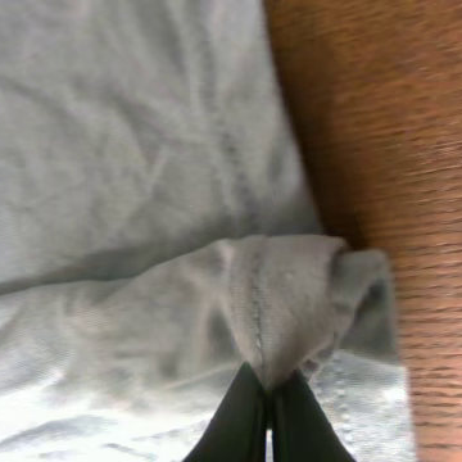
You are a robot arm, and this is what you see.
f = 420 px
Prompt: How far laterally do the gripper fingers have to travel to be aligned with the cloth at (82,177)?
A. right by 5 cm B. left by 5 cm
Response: B

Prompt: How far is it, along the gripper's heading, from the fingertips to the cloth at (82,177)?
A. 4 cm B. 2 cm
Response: A

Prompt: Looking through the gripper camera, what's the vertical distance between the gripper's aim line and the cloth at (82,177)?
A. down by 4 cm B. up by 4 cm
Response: B

